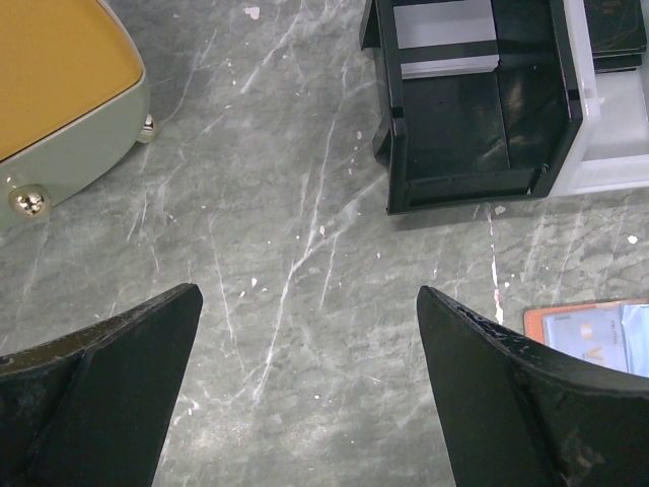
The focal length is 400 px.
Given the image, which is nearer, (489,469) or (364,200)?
(489,469)

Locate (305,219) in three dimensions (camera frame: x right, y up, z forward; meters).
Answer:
(-0.014, 0.021, 0.317)

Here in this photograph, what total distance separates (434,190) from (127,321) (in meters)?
0.234

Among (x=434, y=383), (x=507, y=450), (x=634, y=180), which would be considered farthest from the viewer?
(x=634, y=180)

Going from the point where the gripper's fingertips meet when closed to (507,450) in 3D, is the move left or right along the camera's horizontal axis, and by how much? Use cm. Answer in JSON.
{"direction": "right", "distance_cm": 3.5}

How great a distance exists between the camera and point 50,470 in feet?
0.233

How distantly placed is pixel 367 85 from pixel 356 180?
0.260 feet

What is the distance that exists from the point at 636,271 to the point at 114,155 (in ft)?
1.352

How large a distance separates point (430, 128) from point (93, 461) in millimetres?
309

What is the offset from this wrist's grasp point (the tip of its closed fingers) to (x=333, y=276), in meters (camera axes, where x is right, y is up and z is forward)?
(0.006, -0.005, 0.166)

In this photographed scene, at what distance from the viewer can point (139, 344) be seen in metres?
0.100

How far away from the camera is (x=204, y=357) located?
1.016 ft

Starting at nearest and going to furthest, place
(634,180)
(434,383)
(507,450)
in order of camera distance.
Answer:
(507,450)
(434,383)
(634,180)

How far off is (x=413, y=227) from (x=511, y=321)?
4.25 inches

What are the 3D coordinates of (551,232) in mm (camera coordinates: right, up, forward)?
(185, 11, 320)

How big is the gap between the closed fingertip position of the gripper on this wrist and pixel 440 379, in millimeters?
50

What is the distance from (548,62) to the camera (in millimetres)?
256

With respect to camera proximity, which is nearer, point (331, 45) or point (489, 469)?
point (489, 469)

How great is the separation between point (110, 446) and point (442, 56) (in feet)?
1.096

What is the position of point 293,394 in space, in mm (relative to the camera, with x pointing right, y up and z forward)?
(-23, -115, 309)

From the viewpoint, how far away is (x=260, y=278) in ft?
1.030

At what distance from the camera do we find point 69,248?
1.026 feet

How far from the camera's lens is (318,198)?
31.9cm

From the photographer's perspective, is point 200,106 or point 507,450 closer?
point 507,450

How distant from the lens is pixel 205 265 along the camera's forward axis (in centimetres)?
31.4

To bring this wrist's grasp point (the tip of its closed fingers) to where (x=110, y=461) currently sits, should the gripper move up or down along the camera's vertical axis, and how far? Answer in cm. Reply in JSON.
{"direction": "down", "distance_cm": 2.9}

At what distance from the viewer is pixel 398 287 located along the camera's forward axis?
31.5cm
